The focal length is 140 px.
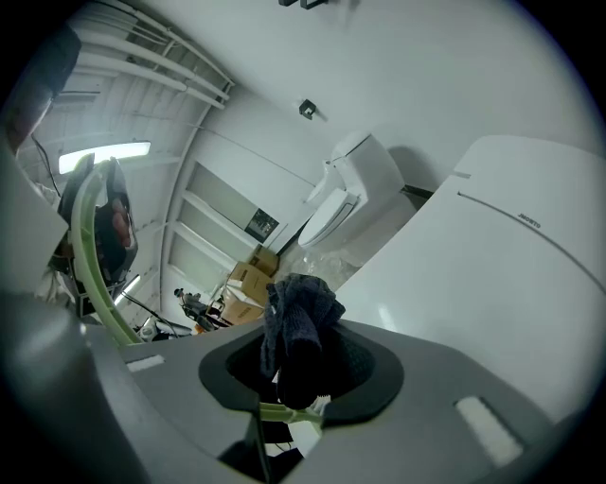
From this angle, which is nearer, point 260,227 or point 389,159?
point 389,159

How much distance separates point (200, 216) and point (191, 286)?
2414 mm

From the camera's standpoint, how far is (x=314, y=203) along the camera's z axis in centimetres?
182.2

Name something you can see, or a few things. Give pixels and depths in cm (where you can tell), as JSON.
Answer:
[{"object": "green handle", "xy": [87, 265]}, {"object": "bunched cloth", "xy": [295, 325], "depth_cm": 6.9}]

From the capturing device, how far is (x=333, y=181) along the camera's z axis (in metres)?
1.55

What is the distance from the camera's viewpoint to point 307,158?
2.17 metres

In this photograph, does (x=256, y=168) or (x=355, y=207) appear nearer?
(x=355, y=207)

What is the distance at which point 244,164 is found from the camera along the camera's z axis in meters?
2.29

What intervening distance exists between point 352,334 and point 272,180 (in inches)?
106.13

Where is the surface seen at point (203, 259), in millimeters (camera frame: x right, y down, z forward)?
(-2635, 360, 3339)

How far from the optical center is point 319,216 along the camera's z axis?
92.3 cm

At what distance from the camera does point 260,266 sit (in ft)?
8.06

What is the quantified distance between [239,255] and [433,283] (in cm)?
355.8

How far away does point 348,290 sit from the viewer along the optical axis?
0.29 m

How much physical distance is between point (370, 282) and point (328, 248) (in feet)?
2.01

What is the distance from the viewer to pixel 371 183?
1.977 ft

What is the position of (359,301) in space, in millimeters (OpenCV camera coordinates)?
(107, 103, 247)

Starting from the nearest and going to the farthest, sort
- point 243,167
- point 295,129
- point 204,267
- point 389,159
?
point 389,159, point 295,129, point 243,167, point 204,267
